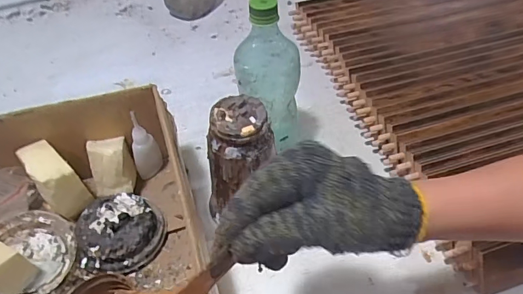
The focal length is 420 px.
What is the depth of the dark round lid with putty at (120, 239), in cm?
48.3
